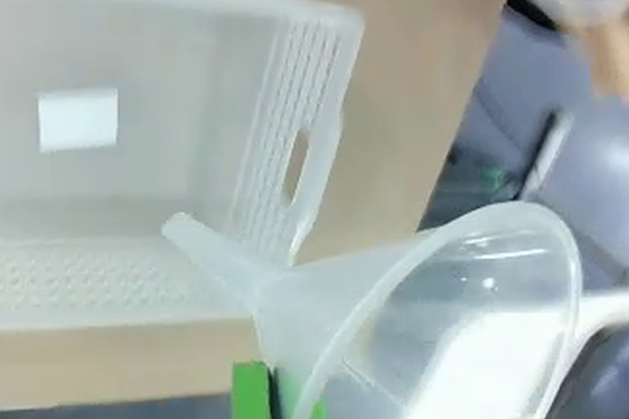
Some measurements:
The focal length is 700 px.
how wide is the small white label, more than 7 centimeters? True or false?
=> false
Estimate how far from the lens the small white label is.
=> Around 43.3 centimeters.
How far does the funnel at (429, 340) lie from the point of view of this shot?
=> About 17.5 centimeters.
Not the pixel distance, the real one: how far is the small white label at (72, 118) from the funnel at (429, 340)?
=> About 32.0 centimeters.
